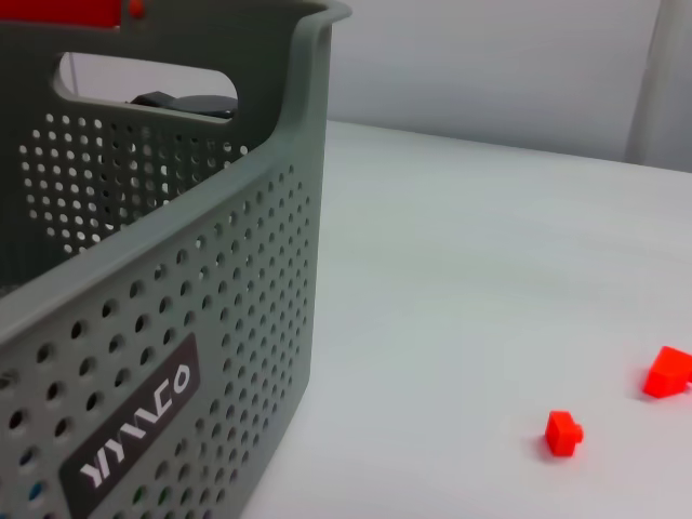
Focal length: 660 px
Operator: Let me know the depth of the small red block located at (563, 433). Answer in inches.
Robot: Close to 12.4 in.
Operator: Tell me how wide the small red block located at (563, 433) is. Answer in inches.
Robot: Something like 0.7 in.
